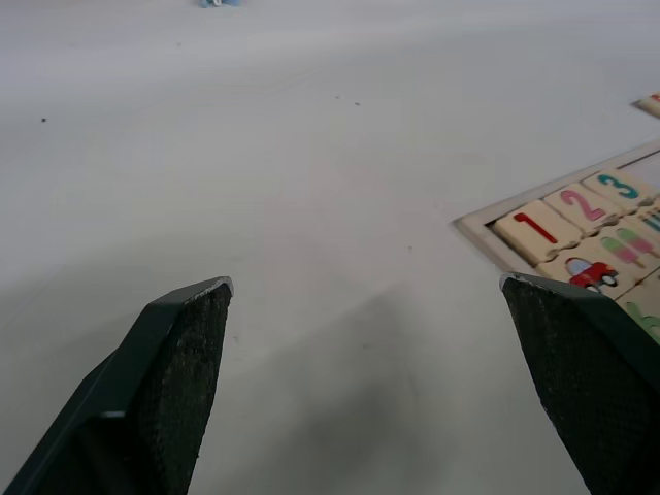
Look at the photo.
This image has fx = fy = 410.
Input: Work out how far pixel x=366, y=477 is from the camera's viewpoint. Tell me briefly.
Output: The distance from the camera to pixel x=366, y=477 is 10.8 centimetres.
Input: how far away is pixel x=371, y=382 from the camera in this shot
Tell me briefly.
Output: Relative to the camera, pixel x=371, y=382 sits at a depth of 12.7 centimetres.
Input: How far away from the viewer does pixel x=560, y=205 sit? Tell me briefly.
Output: Pixel x=560, y=205 appears at a camera distance of 20.3 centimetres.
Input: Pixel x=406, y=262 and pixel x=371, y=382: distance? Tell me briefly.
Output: The actual distance between pixel x=406, y=262 and pixel x=371, y=382 is close to 5.4 centimetres.
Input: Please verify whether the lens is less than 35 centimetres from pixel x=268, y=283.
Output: Yes.
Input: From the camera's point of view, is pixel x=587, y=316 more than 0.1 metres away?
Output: No.
